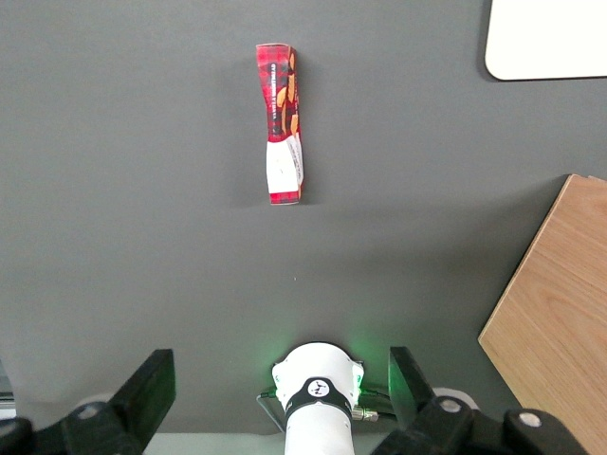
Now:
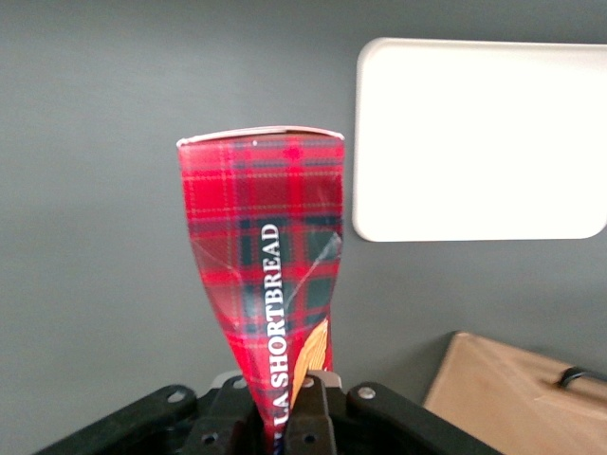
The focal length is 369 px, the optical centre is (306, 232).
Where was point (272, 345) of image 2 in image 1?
moved
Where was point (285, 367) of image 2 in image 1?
moved
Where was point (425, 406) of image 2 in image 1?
[527, 245]
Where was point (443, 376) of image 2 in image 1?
[549, 215]
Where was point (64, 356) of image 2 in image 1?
[213, 193]
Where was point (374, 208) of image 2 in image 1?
[500, 43]
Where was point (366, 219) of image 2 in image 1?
[491, 56]
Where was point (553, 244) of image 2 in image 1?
out of view
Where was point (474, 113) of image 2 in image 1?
out of view
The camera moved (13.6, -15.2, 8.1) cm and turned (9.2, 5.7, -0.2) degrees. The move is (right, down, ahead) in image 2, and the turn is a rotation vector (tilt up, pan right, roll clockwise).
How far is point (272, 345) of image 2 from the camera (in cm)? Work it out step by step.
In image 1: it moved, so can't triangulate
Depth by eye ≈ 9.9 cm
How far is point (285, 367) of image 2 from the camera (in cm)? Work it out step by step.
In image 1: it moved, so can't triangulate
Depth by eye ≈ 10.0 cm
